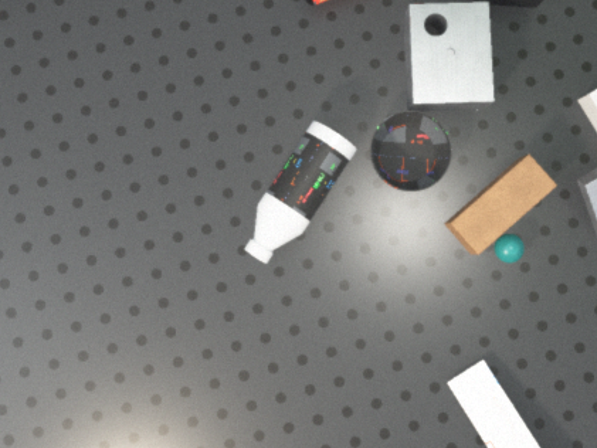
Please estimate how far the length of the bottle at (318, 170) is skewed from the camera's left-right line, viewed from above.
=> 57°
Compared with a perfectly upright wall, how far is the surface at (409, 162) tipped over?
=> 90°
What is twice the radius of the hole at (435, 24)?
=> 2.6cm
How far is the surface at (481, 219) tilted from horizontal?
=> 0°
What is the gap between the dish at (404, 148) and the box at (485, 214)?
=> 4.2cm
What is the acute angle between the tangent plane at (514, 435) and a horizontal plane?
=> 9°
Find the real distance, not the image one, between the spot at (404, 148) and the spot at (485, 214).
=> 12.3cm
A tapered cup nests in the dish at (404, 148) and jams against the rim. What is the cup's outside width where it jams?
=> 8.9cm
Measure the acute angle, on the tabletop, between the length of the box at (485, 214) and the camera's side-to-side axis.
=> 41°
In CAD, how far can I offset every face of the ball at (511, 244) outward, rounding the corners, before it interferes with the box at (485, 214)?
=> 0.5cm
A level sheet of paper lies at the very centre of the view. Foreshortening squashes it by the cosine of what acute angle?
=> 1°
